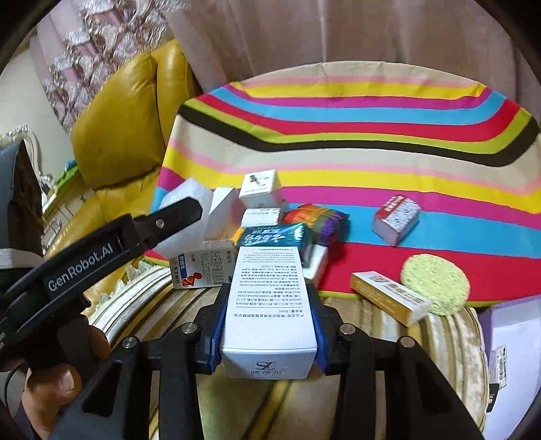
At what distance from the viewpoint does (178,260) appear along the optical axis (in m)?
0.186

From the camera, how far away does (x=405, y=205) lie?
0.204 m

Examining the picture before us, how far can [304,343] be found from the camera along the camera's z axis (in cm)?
7.6

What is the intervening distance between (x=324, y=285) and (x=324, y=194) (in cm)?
14.6

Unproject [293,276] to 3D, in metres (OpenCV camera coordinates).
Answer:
(0.015, 0.023, 0.115)

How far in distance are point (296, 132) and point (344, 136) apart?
0.122 meters

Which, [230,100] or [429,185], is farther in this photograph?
[230,100]

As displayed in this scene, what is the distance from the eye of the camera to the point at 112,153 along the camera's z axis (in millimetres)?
490

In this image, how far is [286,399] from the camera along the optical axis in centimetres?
9.3

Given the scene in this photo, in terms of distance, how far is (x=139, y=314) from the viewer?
168mm

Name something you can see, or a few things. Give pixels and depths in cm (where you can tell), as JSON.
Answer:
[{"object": "pale green round sponge", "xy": [433, 282], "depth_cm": 13.9}, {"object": "red-and-white small box", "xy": [396, 218], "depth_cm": 19.9}, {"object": "yellow narrow box", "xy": [386, 296], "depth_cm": 13.7}, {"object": "tall white printed carton", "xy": [269, 304], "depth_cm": 9.5}, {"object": "beige striped cushion", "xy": [449, 342]}, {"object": "teal foil packet", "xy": [274, 235], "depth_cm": 18.9}]

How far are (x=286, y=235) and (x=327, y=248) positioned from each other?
0.046m

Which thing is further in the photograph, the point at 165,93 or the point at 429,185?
the point at 165,93

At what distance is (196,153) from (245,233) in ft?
0.938

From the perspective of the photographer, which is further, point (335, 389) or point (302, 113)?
point (302, 113)

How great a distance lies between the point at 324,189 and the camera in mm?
304

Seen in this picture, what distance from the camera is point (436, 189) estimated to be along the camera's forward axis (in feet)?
0.775

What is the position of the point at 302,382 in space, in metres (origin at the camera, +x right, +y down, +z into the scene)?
(0.022, 0.089, 0.102)
